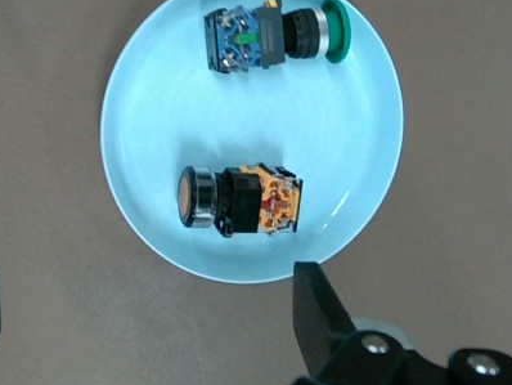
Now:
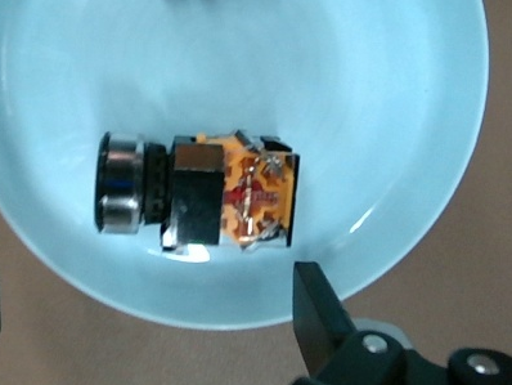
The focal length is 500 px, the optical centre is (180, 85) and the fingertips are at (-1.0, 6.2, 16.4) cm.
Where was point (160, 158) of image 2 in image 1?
[224, 182]
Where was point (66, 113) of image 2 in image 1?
[155, 152]
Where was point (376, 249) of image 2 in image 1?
[339, 233]
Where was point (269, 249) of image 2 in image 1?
[283, 234]
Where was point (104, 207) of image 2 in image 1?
[195, 213]
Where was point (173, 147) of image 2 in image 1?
[228, 175]
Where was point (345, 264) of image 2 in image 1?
[322, 243]
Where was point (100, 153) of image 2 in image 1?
[189, 179]
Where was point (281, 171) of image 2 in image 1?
[292, 189]
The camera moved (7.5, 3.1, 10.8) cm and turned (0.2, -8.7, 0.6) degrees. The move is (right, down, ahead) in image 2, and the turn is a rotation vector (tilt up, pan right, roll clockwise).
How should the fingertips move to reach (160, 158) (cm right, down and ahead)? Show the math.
Same point in image 1: (224, 182)
Lens distortion: small
With the camera's turn undone = (224, 182) rotated by (-0.2, 8.7, -0.6) degrees = (303, 185)
Disparity in x = 303 − 160 = 143 px
Pixels from centre = 303 − 180 = 123 px
Depth = (focal length × move right − pixels from centre × move ahead) / disparity = (500 × 7.5 − 123 × 10.8) / 143 = (3750 − 1328.4) / 143 = 2421.6 / 143 = 16.9 cm
Right of the camera = (x − centre x) × depth / focal length = (160 − 180) × 16.9 / 500 = -0.7 cm
Down from the camera = (y − centre y) × depth / focal length = (158 − 85) × 16.9 / 500 = 2.5 cm
Offset = (right, down, depth) − fingertips = (-0.7, 2.5, 16.9) − (-1.0, 6.2, 16.4) = (0.3, -3.7, 0.5) cm
Between the fingers? no
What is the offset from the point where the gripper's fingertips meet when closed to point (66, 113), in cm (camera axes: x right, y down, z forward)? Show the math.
Same point in image 1: (155, 152)
Lens distortion: small
With the camera's turn undone = (155, 152) rotated by (-0.2, 8.7, -0.6) degrees = (232, 154)
Disparity in x = 232 − 66 = 166 px
Pixels from centre = 232 − 180 = 52 px
Depth = (focal length × move right − pixels from centre × move ahead) / disparity = (500 × 7.5 − 52 × 10.8) / 166 = (3750 − 561.6) / 166 = 3188.4 / 166 = 19.2 cm
Right of the camera = (x − centre x) × depth / focal length = (66 − 180) × 19.2 / 500 = -4.4 cm
Down from the camera = (y − centre y) × depth / focal length = (113 − 85) × 19.2 / 500 = 1.1 cm
Offset = (right, down, depth) − fingertips = (-4.4, 1.1, 19.2) − (-1.0, 6.2, 16.4) = (-3.4, -5.1, 2.8) cm
Between the fingers? no
